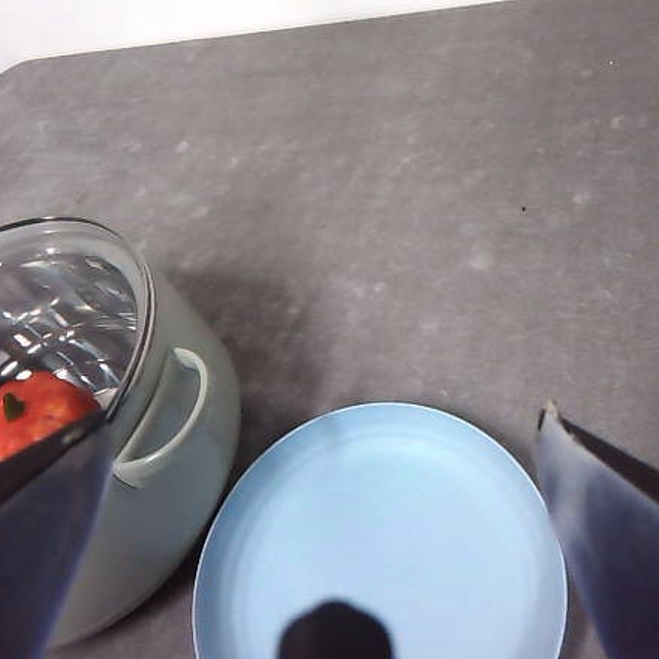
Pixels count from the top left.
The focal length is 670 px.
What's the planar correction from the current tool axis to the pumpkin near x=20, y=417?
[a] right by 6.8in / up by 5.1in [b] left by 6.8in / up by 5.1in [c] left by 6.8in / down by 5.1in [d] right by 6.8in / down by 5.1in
c

